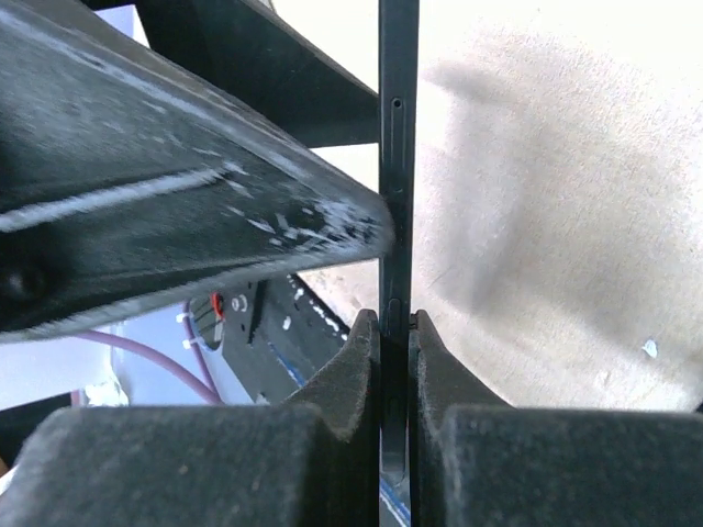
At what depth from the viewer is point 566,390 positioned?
0.179 meters

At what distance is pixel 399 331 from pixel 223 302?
317mm

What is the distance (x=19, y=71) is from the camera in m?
0.080

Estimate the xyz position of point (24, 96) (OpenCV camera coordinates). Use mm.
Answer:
(-52, -27, 82)

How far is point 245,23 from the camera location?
0.504ft

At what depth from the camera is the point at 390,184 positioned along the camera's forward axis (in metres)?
0.101

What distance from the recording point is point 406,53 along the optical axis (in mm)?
90

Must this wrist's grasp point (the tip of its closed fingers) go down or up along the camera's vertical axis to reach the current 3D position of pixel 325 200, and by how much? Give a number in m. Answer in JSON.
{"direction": "up", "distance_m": 0.030}

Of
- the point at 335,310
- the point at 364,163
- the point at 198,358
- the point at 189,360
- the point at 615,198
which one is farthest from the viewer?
the point at 189,360

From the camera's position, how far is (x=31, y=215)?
0.299ft

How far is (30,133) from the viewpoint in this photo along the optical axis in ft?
0.282

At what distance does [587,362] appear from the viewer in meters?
0.170

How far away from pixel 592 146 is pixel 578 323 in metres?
0.065

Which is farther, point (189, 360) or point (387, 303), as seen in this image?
point (189, 360)

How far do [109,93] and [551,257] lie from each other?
151 mm

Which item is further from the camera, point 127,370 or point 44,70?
point 127,370

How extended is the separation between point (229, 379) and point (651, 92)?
0.392m

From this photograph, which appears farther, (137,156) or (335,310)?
(335,310)

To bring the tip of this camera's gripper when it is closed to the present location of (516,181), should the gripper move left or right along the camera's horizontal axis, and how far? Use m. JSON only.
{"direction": "right", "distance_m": 0.052}

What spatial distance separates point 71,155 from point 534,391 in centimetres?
17.7

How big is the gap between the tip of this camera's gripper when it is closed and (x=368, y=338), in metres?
0.035

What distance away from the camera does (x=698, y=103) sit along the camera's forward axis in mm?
131

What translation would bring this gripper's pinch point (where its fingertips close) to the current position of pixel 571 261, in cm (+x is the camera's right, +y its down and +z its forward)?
(6.8, -1.8, 2.1)

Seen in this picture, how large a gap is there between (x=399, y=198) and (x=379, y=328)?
0.037 metres

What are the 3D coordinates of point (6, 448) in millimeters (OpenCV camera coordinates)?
(-959, 518, 1417)

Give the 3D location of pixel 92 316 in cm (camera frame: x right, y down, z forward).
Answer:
(-5.1, 1.1, 10.0)

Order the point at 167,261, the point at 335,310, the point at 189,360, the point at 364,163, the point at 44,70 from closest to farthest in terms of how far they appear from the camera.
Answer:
the point at 44,70 → the point at 167,261 → the point at 364,163 → the point at 335,310 → the point at 189,360
